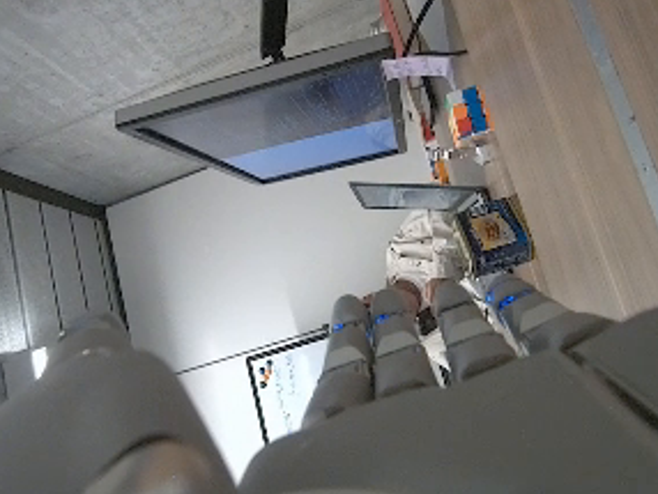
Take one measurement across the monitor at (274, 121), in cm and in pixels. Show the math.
True size ≈ 35.4 cm
Edge pixels: (169, 148), (399, 91)
Apparent size = √((399 - 169)² + (148 - 91)²) = 237 px
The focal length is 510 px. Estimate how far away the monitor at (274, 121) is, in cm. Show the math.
Depth = focal length × true size / apparent size = 510 × 35.4 / 237 = 76.2 cm
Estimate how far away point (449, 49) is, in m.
0.790
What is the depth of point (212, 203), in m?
2.505
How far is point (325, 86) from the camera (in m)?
0.663
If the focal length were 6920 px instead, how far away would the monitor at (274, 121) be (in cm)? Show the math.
Depth = focal length × true size / apparent size = 6920 × 35.4 / 237 = 1033.6 cm
